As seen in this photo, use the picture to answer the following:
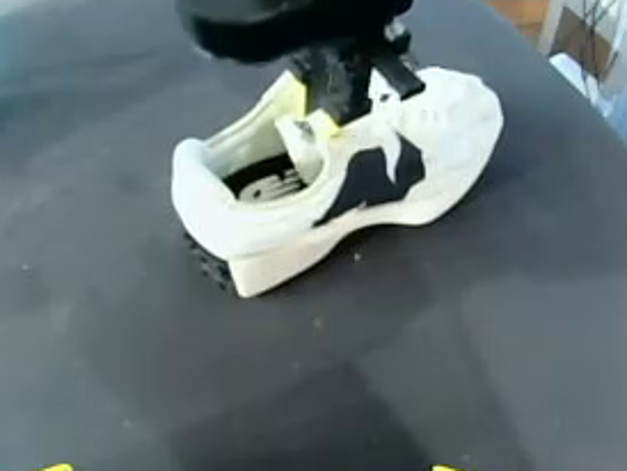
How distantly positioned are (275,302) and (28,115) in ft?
1.29

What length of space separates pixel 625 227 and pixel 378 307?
25.5 cm

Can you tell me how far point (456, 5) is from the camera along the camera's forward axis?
549 millimetres

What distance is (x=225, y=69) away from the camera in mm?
503

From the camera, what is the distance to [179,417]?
323mm

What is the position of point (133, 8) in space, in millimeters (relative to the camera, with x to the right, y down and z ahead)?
(-238, -327, 594)

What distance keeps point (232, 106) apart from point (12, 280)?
27.4cm

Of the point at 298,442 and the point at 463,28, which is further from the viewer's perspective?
the point at 463,28

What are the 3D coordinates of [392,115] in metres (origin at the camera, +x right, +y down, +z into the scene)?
(0.057, -0.086, 0.336)

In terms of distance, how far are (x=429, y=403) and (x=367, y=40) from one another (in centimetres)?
24.0

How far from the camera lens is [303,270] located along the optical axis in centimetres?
37.7

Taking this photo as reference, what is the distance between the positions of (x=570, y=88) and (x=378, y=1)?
0.37 metres

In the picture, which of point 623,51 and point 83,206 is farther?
point 623,51

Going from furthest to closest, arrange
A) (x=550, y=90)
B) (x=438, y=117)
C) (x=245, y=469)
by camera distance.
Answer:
(x=550, y=90)
(x=438, y=117)
(x=245, y=469)

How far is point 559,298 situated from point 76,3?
0.74 meters

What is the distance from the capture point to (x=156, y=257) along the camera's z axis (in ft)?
1.28

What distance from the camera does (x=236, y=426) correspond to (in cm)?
31.9

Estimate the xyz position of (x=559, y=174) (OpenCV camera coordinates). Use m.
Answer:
(0.233, -0.062, 0.415)

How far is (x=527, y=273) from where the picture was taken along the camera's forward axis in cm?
36.8

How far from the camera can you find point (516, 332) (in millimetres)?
344

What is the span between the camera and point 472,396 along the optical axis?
1.057 feet

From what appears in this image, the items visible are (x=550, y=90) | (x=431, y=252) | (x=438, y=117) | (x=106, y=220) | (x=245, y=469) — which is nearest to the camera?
(x=245, y=469)

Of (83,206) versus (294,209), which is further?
(83,206)
